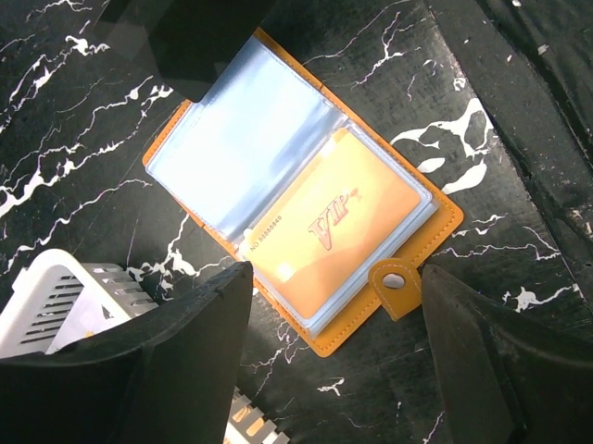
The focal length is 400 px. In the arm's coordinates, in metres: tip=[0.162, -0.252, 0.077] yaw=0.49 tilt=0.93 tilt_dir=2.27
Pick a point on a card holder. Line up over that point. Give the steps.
Card holder: pixel (322, 210)
Spot straight below the gripper: (362, 264)
Gap right in the image ≈ -0.021 m
Gap up in the image ≈ 0.027 m
Image right, in the arm's axes = (cos(yaw), sin(yaw)) = (cos(0.49), sin(0.49)) = (0.882, 0.471)
Image up, in the arm's axes = (-sin(yaw), cos(yaw)) = (-0.471, 0.882)
Move = gap right · image right + gap up · image up = -0.021 · (0.882, 0.471) + 0.027 · (-0.471, 0.882) = (-0.031, 0.014) m
New position = tip + move = (0.162, -0.252) + (-0.031, 0.014) = (0.131, -0.238) m
Distance to move = √((-0.031)² + 0.014²) = 0.034 m
Lined up before the move (within 0.02 m)? 0.034 ≥ 0.02, so no
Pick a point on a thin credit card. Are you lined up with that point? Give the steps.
Thin credit card: pixel (349, 201)
Spot straight below the gripper: (362, 264)
Gap right in the image ≈ -0.006 m
Gap up in the image ≈ 0.031 m
Image right, in the arm's axes = (cos(yaw), sin(yaw)) = (cos(0.49), sin(0.49)) = (0.882, 0.471)
Image up, in the arm's axes = (-sin(yaw), cos(yaw)) = (-0.471, 0.882)
Move = gap right · image right + gap up · image up = -0.006 · (0.882, 0.471) + 0.031 · (-0.471, 0.882) = (-0.020, 0.025) m
New position = tip + move = (0.162, -0.252) + (-0.020, 0.025) = (0.142, -0.227) m
Distance to move = √((-0.020)² + 0.025²) = 0.032 m
Lined up (within 0.02 m)? 0.032 ≥ 0.02, so no
